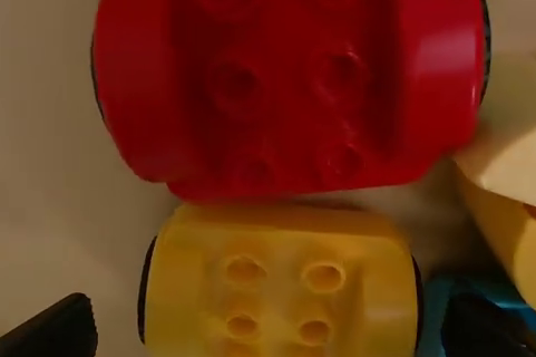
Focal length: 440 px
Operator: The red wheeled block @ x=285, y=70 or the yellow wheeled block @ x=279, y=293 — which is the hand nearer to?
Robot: That's the yellow wheeled block.
